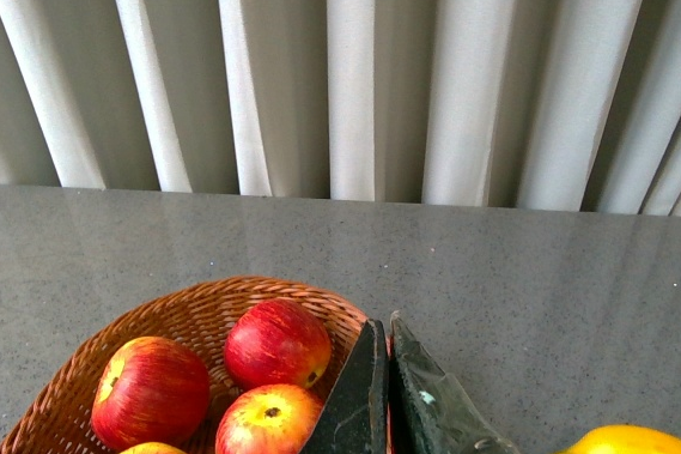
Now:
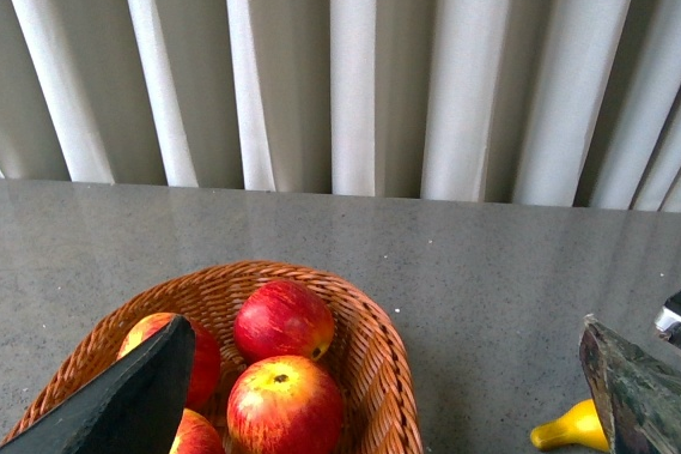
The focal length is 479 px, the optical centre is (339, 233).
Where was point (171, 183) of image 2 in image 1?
[164, 189]
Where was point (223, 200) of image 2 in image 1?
[217, 206]
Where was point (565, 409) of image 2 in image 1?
[577, 435]
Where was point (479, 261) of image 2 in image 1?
[483, 271]
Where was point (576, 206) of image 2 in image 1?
[583, 211]
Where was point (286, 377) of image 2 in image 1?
[278, 411]
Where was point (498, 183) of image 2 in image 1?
[502, 187]
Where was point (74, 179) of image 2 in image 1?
[64, 184]
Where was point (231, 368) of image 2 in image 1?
[222, 391]
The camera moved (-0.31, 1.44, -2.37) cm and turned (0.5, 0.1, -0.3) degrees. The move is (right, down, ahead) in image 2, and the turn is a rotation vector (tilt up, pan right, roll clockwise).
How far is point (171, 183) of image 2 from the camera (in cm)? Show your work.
In image 1: (164, 189)
Lens distortion: small
Corrected for the turn = (164, 189) rotated by (-0.5, -0.1, 0.3) degrees = (163, 192)
Disparity in y = 192 - 183 = 9 px, too small to triangulate
Estimated depth ≈ 71.9 cm
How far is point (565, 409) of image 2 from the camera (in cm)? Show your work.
In image 1: (577, 435)
Lens distortion: small
Corrected for the turn = (577, 435) rotated by (-0.5, -0.1, 0.3) degrees = (576, 441)
Disparity in y = 441 - 409 = 32 px
Pixels from centre = 441 - 233 = 208 px
Depth = (focal length * move down - pixels from centre * move ahead) / disparity = (479 * 1.44 - 208 * (-2.37)) / 32 = (689.76 - (-492.96)) / 32 = 1182.72 / 32 = 37.0 cm
